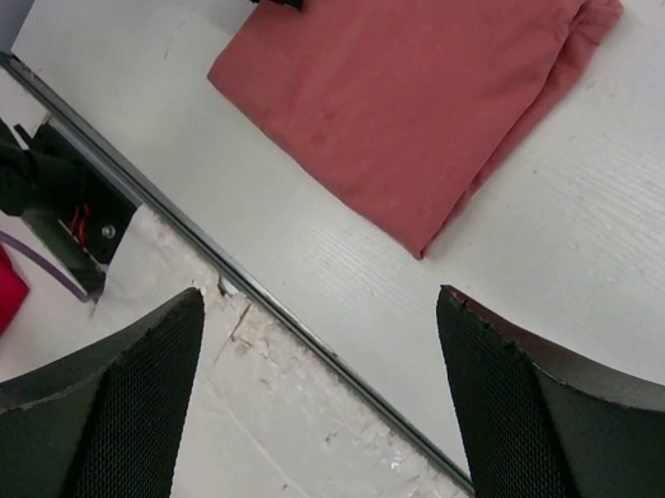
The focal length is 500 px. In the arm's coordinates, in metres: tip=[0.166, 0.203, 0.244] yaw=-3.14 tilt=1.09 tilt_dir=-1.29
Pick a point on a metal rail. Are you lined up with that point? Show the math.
Metal rail: at (226, 257)
Spot straight below the gripper: (475, 293)
Offset right in the picture: about -0.219 m
Offset up in the picture: about 0.033 m
Picture right, in the arm's axes = (cos(yaw), sin(yaw)) = (cos(-3.14), sin(-3.14)) = (-1.000, -0.002)
Picture up, in the arm's axes = (-sin(yaw), cos(yaw)) = (0.002, -1.000)
Move = offset right * picture right + offset up * picture up = -0.219 * (-1.000, -0.002) + 0.033 * (0.002, -1.000) = (0.219, -0.033) m
Goal = tip + move = (0.166, 0.203) + (0.219, -0.033) = (0.385, 0.170) m
Distance to move = sqrt(0.219^2 + (-0.033)^2) = 0.221 m
Lined up (within 0.02 m)? 0.221 >= 0.02, so no
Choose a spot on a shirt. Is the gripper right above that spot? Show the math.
Shirt: at (417, 66)
Spot straight below the gripper: (475, 293)
Offset right in the picture: about -0.031 m
Offset up in the picture: about 0.167 m
Picture right, in the arm's axes = (cos(yaw), sin(yaw)) = (cos(-3.14), sin(-3.14)) = (-1.000, -0.002)
Picture up, in the arm's axes = (-sin(yaw), cos(yaw)) = (0.002, -1.000)
Move = offset right * picture right + offset up * picture up = -0.031 * (-1.000, -0.002) + 0.167 * (0.002, -1.000) = (0.031, -0.167) m
Goal = tip + move = (0.166, 0.203) + (0.031, -0.167) = (0.197, 0.036) m
Distance to move = sqrt(0.031^2 + (-0.167)^2) = 0.170 m
Lined up (within 0.02 m)? 0.170 >= 0.02, so no
